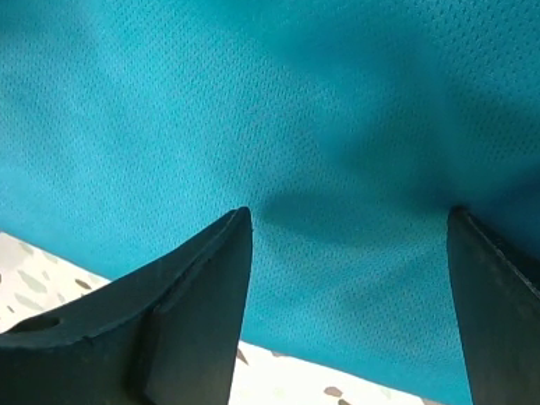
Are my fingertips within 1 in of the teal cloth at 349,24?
no
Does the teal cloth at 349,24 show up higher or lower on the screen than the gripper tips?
higher
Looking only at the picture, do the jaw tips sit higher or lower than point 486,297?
higher
